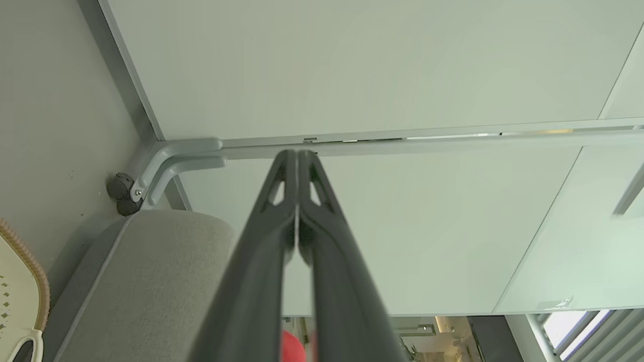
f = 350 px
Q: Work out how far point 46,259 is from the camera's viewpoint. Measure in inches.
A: 23.8 in.
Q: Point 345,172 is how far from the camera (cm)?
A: 102.5 cm.
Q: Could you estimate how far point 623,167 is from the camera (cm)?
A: 104.6 cm.
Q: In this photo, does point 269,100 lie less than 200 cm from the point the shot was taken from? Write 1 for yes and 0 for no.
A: 1
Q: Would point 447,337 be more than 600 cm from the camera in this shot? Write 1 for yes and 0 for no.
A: 0
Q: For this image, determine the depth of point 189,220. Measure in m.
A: 0.694 m.
